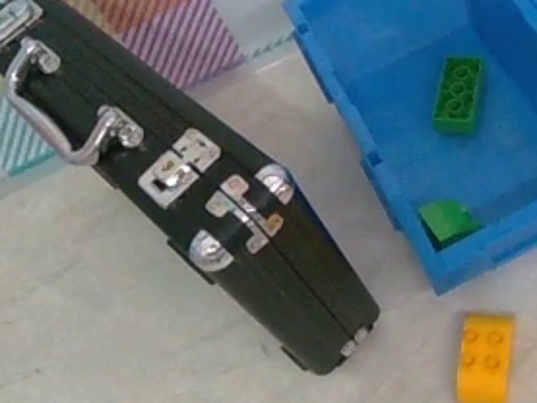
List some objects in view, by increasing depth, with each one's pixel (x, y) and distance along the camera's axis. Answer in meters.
1. green toy brick: [448, 221]; 0.544 m
2. green toy brick: [456, 111]; 0.599 m

